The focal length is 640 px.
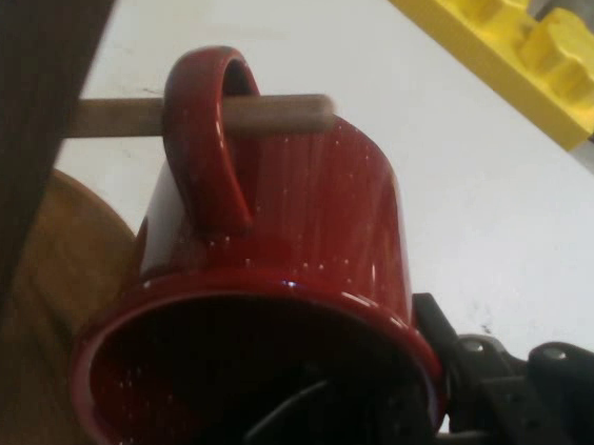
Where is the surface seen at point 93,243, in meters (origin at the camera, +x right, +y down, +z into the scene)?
(-0.090, 0.009, 0.283)

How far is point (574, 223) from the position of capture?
50.7 cm

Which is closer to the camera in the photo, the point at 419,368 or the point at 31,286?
the point at 419,368

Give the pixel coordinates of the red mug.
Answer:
(312, 226)

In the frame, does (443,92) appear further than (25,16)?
Yes

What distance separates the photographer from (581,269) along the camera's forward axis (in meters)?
0.477

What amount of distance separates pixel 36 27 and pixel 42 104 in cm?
2.0

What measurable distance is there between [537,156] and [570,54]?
36.7cm

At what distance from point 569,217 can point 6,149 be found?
1.493 ft

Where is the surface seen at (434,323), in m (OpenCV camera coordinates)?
(0.034, 0.025, 0.158)

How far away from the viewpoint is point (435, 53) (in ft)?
1.814

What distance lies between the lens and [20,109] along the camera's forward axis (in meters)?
0.141

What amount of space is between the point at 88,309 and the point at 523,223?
32.9 cm

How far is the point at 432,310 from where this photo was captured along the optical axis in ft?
0.537

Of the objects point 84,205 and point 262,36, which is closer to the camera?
point 84,205

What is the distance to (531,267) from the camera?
0.448 m

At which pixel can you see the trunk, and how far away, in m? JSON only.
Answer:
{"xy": [27, 130], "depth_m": 0.146}

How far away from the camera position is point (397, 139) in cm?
45.6

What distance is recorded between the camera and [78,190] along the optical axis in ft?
0.957
